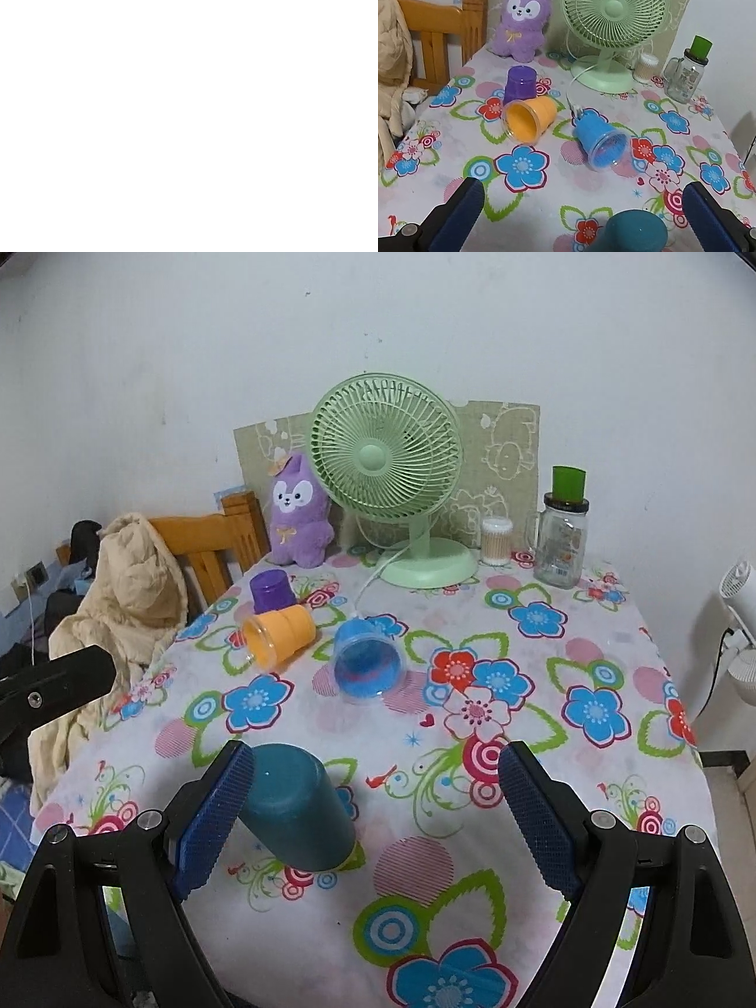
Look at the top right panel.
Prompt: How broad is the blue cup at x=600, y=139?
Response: 2.4 inches.

